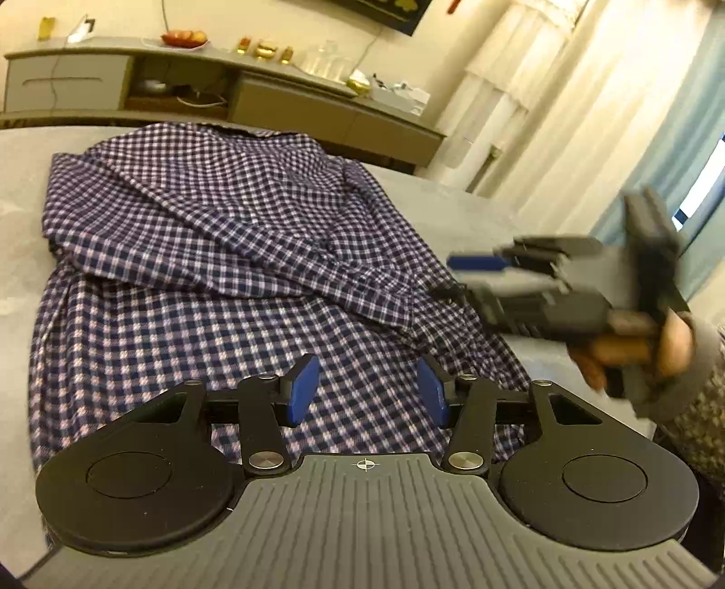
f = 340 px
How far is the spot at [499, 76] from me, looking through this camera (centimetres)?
Somewhere near 161.0 centimetres.

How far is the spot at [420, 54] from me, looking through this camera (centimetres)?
Somewhere near 167.3 centimetres.

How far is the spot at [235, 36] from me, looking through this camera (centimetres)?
Somewhere near 119.3 centimetres.

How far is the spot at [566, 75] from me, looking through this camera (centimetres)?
Somewhere near 148.8 centimetres.

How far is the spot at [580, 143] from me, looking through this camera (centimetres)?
Somewhere near 158.7 centimetres.

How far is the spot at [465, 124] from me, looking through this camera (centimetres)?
Somewhere near 185.7 centimetres.

